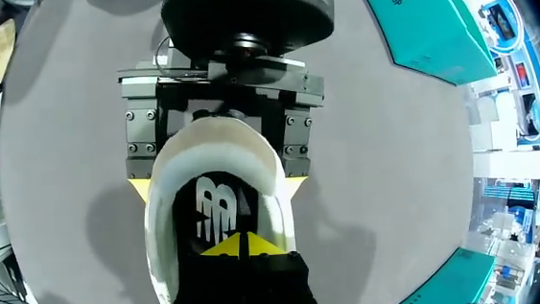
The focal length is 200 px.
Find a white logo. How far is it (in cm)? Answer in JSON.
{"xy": [217, 202], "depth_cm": 13.8}
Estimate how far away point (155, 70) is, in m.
0.105
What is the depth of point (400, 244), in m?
0.209
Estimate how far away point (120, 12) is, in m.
0.162
